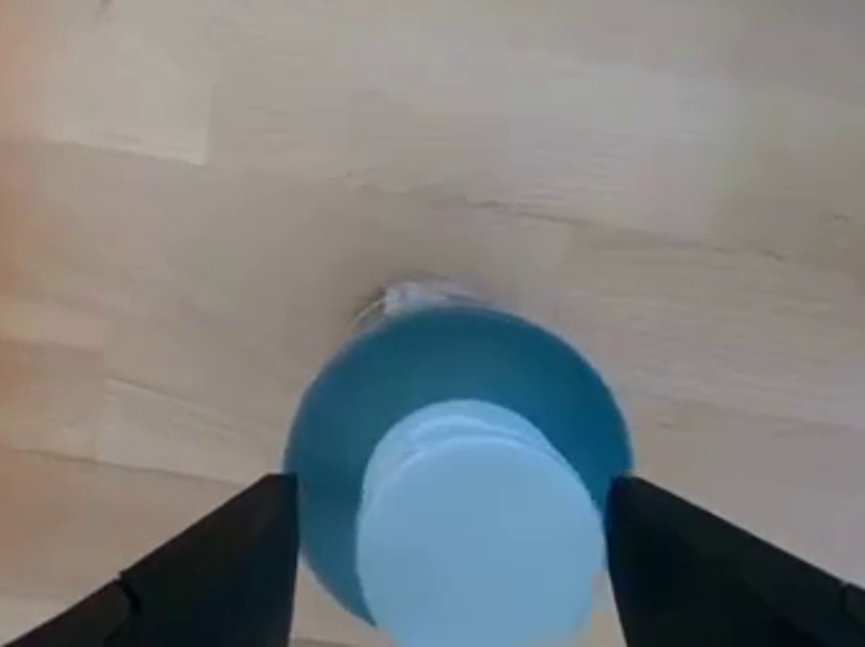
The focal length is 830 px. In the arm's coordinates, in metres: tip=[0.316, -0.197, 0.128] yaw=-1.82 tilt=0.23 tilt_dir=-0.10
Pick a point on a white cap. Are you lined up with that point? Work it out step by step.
White cap: at (480, 546)
Going straight down, the gripper lands at: (463, 511)
Error right in the picture ≈ 0.000 m
Error up in the picture ≈ 0.002 m
Picture right, in the arm's axes = (cos(yaw), sin(yaw)) = (cos(-1.82), sin(-1.82)) = (-0.247, -0.969)
Picture up, in the arm's axes = (-sin(yaw), cos(yaw)) = (0.969, -0.247)
Move = error right × picture right + error up × picture up = 0.000 × (-0.247, -0.969) + 0.002 × (0.969, -0.247) = (0.002, 0.000) m
Goal = tip + move = (0.316, -0.197) + (0.002, 0.000) = (0.318, -0.197) m
Length of the move = √(0.002² + 0.000²) = 0.002 m
Lined up (within 0.02 m)? 0.002 < 0.02, so yes
